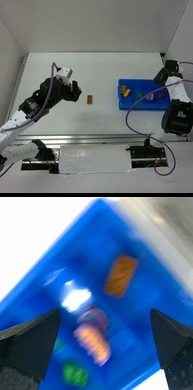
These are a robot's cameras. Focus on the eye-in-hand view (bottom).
**Tell me how far into the scene point [40, 243] sits, measured from the camera. I need it in cm.**
26.4

**Point [163, 309] or point [192, 368]: which one is farther away from the camera?**
point [163, 309]

**Please estimate how far the orange-brown brick at [120, 275] lies from point [192, 368]. I need it in cm.**
18.5

**Give me the direct distance from point [144, 204] to point [6, 351]. I need it in cm.**
25.5

**What is the direct line distance between point [29, 224] and point [40, 243], in cm?**
3.2

**How much distance lies between point [134, 328] and point [163, 309], point to point, in cm?**
5.9

**Estimate how far from the lens the orange-brown brick at [120, 275] is. I need it in cm.**
24.3

